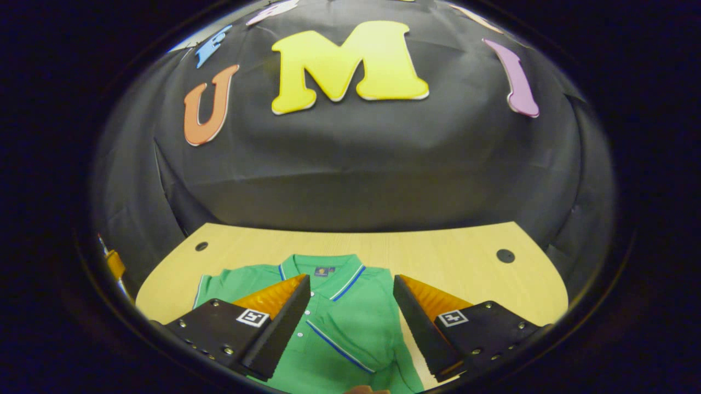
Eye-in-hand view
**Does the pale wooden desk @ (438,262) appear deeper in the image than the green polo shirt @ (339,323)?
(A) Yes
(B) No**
(A) Yes

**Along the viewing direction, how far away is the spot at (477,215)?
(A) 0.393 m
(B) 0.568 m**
(A) 0.393 m

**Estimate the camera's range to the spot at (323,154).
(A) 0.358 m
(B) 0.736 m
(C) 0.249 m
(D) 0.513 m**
(A) 0.358 m

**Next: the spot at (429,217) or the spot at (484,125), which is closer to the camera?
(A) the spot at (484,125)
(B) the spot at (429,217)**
(A) the spot at (484,125)

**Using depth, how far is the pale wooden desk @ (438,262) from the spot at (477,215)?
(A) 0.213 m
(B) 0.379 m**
(A) 0.213 m

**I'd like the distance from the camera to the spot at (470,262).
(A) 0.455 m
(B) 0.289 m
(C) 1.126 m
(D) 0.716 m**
(B) 0.289 m

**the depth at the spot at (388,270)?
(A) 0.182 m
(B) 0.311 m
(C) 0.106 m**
(B) 0.311 m

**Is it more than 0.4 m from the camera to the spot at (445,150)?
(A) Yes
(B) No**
(B) No

